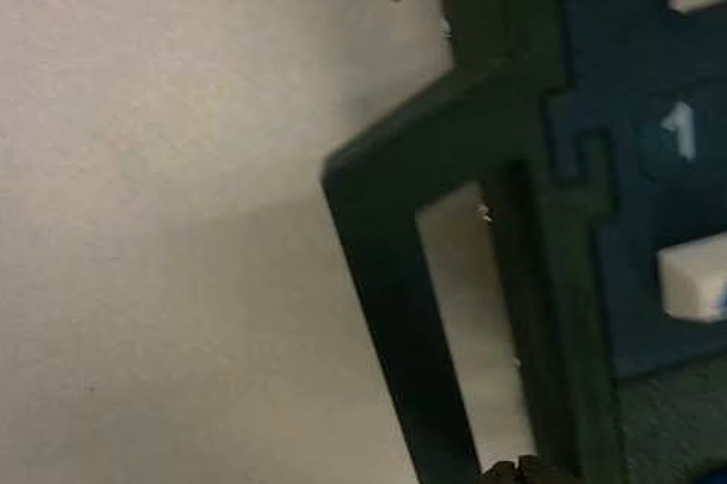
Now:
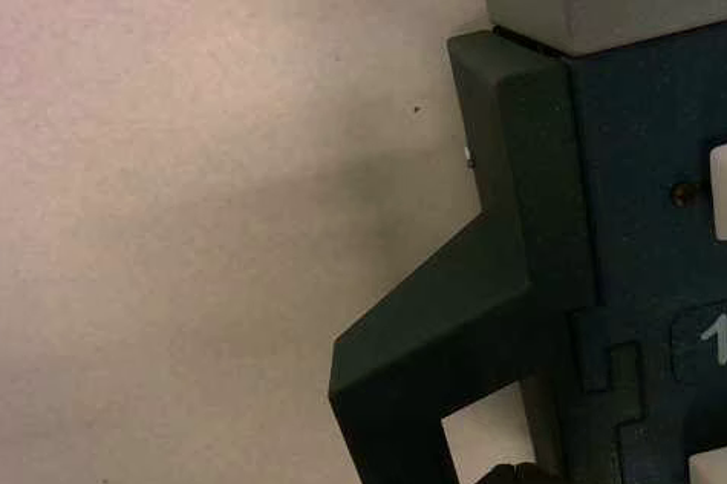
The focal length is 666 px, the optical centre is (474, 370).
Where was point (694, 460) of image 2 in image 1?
[662, 254]
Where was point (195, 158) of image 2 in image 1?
[210, 41]
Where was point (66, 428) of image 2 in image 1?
[69, 316]
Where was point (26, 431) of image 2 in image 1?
[30, 318]
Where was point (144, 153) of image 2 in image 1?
[164, 34]
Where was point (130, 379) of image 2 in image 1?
[135, 265]
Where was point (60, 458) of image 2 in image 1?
[60, 349]
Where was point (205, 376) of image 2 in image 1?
[207, 265]
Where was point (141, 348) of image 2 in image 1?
[148, 233]
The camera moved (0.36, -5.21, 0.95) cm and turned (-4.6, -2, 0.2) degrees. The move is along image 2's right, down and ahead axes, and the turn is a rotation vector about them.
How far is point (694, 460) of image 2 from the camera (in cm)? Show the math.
Match in image 1: (662, 254)
Lens distortion: small
Without the rotation = (662, 254) rotated by (4.6, 2, -0.2) degrees = (690, 196)
Parallax in y = 196 - 460 = -264 px
Pixels from centre = 196 - 370 = -174 px
Depth = (focal length * move down - pixels from centre * move ahead) / parallax = (666 * (-5.21) - (-174) * 0.95) / (-264) = (-3469.86 - (-165.3)) / (-264) = -3304.56 / (-264) = 12.5 cm
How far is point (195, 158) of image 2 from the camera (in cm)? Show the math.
Match in image 1: (210, 41)
Lens distortion: small
Without the rotation = (210, 41) rotated by (4.6, 2, -0.2) degrees = (224, -22)
Parallax in y = -22 - 158 = -180 px
Pixels from centre = -22 - 370 = -392 px
Depth = (focal length * move down - pixels from centre * move ahead) / parallax = (666 * (-5.21) - (-392) * 0.95) / (-180) = (-3469.86 - (-372.4)) / (-180) = -3097.46 / (-180) = 17.2 cm
